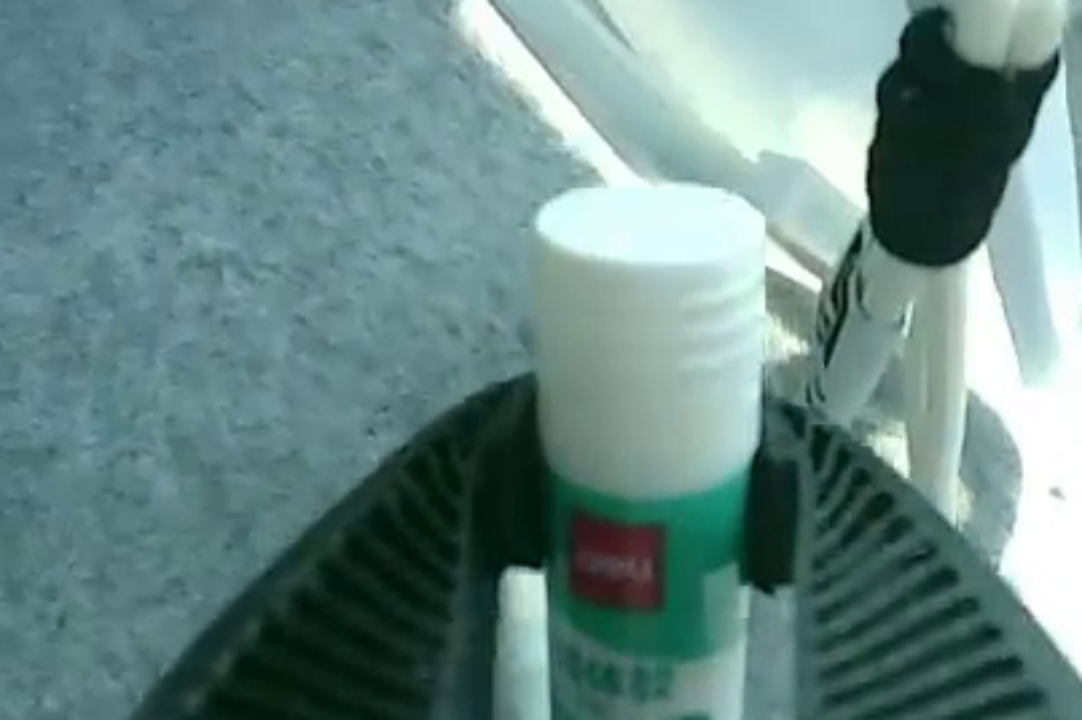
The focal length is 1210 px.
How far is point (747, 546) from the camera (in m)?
0.117
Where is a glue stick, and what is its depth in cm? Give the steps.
Position in the image: (664, 482)
Opposite edges: (551, 509), (745, 509)
Apparent size = 745 − 551 = 194 px
Actual size ≈ 1.8 cm
Distance = focal length × actual size ÷ apparent size = 1210 × 1.8 ÷ 194 = 11.2 cm
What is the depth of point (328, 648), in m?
0.087
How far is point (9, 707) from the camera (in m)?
0.232
